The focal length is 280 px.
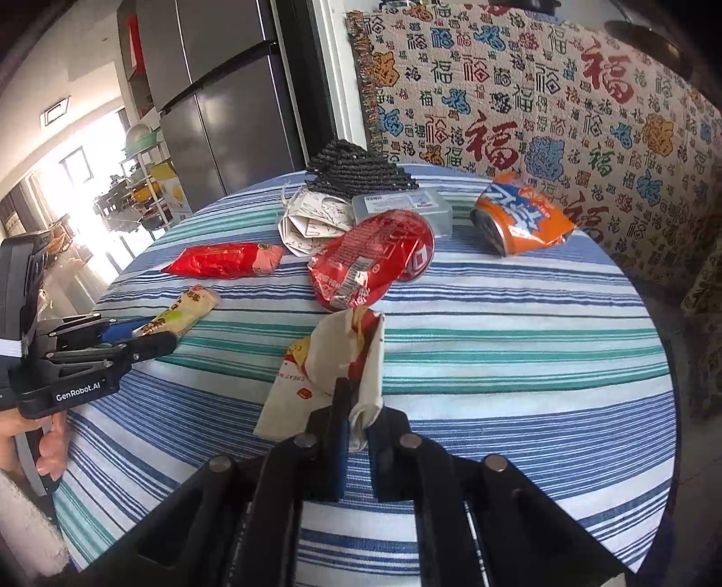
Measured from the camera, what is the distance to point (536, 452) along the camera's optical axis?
0.111 metres

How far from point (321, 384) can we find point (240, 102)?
2.871ft

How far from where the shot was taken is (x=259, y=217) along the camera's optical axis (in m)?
0.338

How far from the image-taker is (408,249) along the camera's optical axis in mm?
172

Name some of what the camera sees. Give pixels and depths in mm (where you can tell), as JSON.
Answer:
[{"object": "white paper bag", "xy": [334, 366], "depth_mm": 134}, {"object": "patterned cloth", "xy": [564, 104]}, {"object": "orange bag", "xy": [524, 217], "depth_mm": 187}, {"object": "dark fridge", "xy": [226, 104], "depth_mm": 623}]

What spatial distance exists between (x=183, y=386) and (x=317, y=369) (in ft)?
0.368

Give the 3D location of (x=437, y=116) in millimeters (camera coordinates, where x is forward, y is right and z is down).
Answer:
(468, 174, -419)

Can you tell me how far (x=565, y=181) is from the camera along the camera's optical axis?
0.411 m

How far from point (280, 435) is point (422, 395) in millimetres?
79

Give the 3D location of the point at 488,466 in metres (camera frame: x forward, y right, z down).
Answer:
(0.064, 0.038, 0.044)

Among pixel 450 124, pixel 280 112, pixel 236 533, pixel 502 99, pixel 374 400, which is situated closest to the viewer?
pixel 236 533

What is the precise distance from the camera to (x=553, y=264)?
8.22 inches

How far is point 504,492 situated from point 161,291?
0.334m

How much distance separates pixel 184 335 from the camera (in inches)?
8.04

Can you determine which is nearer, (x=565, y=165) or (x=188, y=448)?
(x=188, y=448)

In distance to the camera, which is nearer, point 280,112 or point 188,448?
point 188,448

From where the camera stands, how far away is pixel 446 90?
41.3cm

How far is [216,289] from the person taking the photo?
0.239 metres
